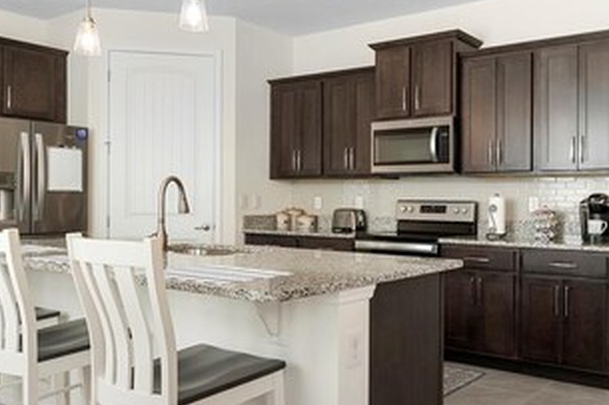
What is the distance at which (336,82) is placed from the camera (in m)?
5.29

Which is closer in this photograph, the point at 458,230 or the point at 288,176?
the point at 458,230

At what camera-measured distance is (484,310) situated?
12.8 ft

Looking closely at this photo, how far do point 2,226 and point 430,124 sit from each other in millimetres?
3208

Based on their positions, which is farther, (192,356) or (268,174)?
(268,174)

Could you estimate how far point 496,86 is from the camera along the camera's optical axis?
4131 millimetres

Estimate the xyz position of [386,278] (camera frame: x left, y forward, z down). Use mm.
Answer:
(-281, 2042, 255)

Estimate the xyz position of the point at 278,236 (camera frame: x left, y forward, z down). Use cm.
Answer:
(19, 538, 29)

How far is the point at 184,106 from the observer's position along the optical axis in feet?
17.9

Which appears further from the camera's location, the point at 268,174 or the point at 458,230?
the point at 268,174

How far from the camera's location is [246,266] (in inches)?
94.2

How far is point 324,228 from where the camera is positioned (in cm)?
580

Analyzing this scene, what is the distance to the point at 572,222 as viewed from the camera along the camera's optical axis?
412 cm

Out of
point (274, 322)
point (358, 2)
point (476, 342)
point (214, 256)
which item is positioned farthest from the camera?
point (358, 2)

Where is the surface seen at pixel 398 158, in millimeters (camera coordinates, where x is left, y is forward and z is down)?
(-731, 4642, -338)

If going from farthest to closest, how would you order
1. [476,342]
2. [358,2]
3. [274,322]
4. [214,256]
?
[358,2] > [476,342] > [214,256] > [274,322]

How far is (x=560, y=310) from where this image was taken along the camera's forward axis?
355 centimetres

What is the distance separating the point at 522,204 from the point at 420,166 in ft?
2.68

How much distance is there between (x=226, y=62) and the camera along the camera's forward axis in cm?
546

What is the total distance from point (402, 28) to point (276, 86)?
1.29 meters

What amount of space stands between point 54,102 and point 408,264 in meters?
4.09

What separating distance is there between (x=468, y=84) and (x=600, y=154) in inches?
43.0

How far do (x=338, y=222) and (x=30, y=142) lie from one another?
8.11 feet
